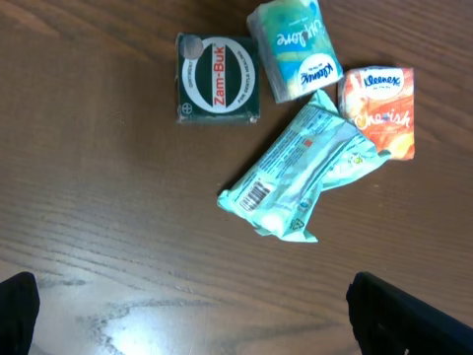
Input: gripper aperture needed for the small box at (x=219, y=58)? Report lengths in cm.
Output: 6.2 centimetres
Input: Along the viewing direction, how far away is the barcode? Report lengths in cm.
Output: 24.4 centimetres
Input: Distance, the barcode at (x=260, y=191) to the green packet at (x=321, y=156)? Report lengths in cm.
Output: 5.3 centimetres
